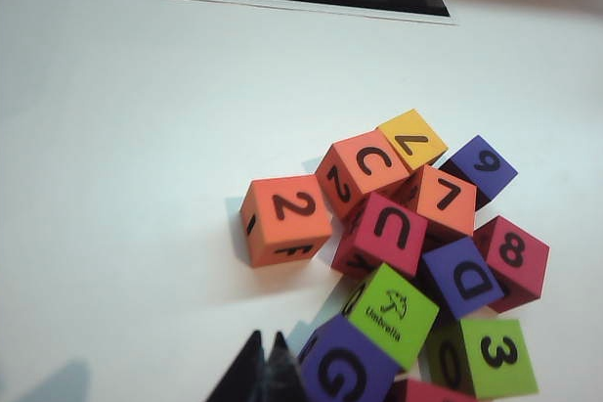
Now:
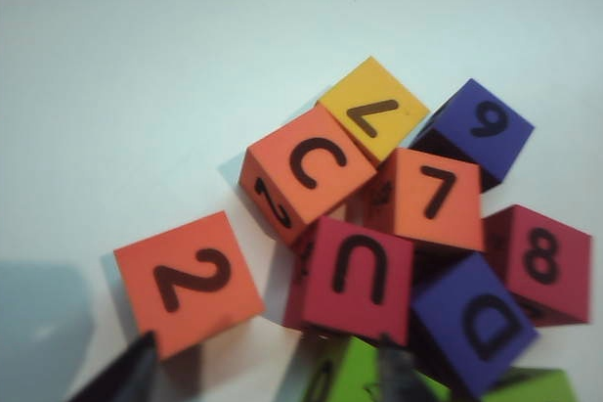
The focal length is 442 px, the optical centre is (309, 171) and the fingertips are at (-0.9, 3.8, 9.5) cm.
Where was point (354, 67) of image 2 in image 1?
[402, 112]
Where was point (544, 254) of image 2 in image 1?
[514, 249]
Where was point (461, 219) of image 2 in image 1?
[461, 214]
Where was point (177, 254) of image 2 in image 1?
[286, 191]
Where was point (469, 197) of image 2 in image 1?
[468, 203]
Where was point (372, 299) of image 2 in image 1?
[398, 245]
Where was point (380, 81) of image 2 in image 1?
[418, 124]
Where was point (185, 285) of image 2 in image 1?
[289, 208]
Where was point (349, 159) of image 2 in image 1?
[393, 164]
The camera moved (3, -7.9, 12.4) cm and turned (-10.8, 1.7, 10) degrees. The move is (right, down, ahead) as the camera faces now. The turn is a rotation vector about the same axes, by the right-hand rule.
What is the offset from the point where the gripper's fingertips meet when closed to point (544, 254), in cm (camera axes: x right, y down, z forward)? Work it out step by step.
In image 1: (514, 249)
Lens distortion: small
Corrected for the turn = (514, 249) rotated by (10.8, -1.7, -10) degrees = (500, 130)
Shift in y = 130 - 254 = -124 px
Pixels from centre = 130 - 171 = -41 px
Depth = (focal length · move down - pixels from centre · move ahead) / shift = (442 · (-7.9) - (-41) · 12.4) / (-124) = (-3491.8 - (-508.4)) / (-124) = -2983.4 / (-124) = 24.1 cm
Right of the camera = (x - centre x) · depth / focal length = (544 - 309) · 24.1 / 442 = 12.8 cm
Down from the camera = (y - centre y) · depth / focal length = (254 - 171) · 24.1 / 442 = 4.5 cm
Offset = (right, down, depth) - fingertips = (12.8, 4.5, 24.1) - (-0.9, 3.8, 9.5) = (13.7, 0.7, 14.6) cm
Is that point where the fingertips would close? no
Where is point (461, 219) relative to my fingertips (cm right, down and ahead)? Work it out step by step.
In image 1: (461, 214)
Lens distortion: small
Corrected for the turn = (461, 214) rotated by (10.8, -1.7, -10) degrees = (445, 105)
Shift in y = 105 - 219 = -114 px
Pixels from centre = 105 - 171 = -66 px
Depth = (focal length · move down - pixels from centre · move ahead) / shift = (442 · (-7.9) - (-66) · 12.4) / (-114) = (-3491.8 - (-818.4)) / (-114) = -2673.4 / (-114) = 23.5 cm
Right of the camera = (x - centre x) · depth / focal length = (461 - 309) · 23.5 / 442 = 8.1 cm
Down from the camera = (y - centre y) · depth / focal length = (219 - 171) · 23.5 / 442 = 2.6 cm
Offset = (right, down, depth) - fingertips = (8.1, 2.6, 23.5) - (-0.9, 3.8, 9.5) = (9.0, -1.2, 14.0) cm
Is that point where the fingertips would close? no
